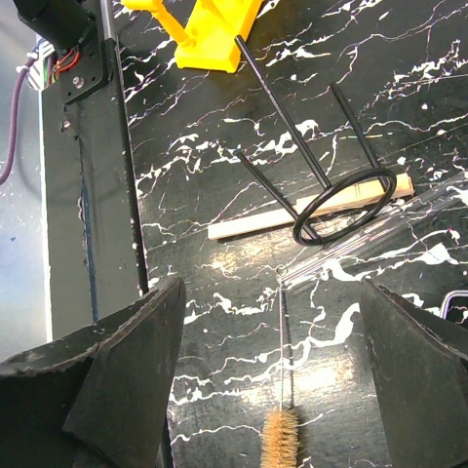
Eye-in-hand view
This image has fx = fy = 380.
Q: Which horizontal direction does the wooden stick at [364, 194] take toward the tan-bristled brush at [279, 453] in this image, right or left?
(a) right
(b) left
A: b
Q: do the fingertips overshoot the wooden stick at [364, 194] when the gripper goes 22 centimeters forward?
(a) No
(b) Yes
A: b
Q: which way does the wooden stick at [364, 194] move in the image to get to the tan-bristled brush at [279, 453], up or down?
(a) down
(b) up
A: a
